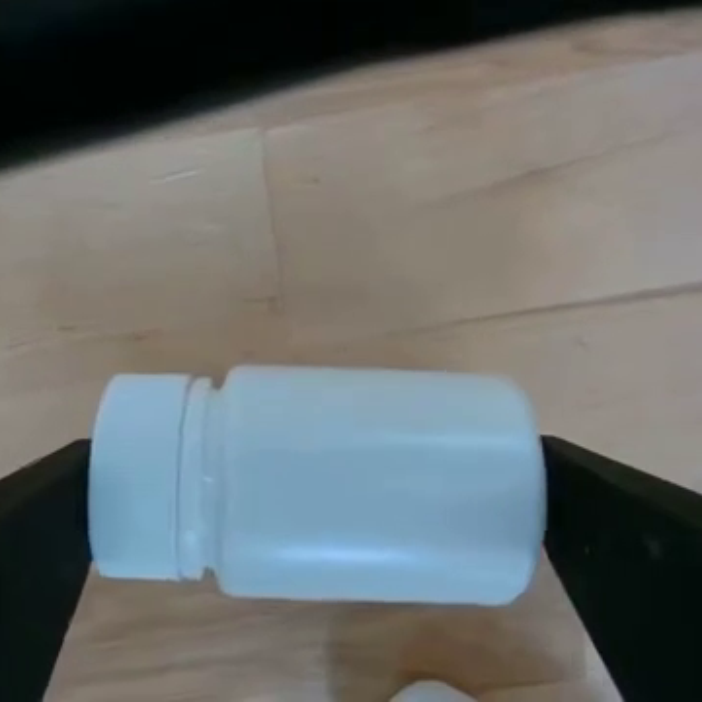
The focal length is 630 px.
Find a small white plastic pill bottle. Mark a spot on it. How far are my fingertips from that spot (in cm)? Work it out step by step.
Where the fingertips would meet: at (322, 467), depth ≈ 11.0 cm
Small white plastic pill bottle: at (330, 484), depth ≈ 9.5 cm
Ahead = object depth − fingertip depth = 9.5 − 11.0 = -1.5 cm
Right of the fingertips ≈ 0.0 cm
Down from the fingertips ≈ 0.0 cm
Distance = √(ahead² + right² + down²) = √((-1.5)² + 0.0² + 0.0²) = 1.5 cm
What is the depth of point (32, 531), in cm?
8.0
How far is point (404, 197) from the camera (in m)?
0.125
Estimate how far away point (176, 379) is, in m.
0.108
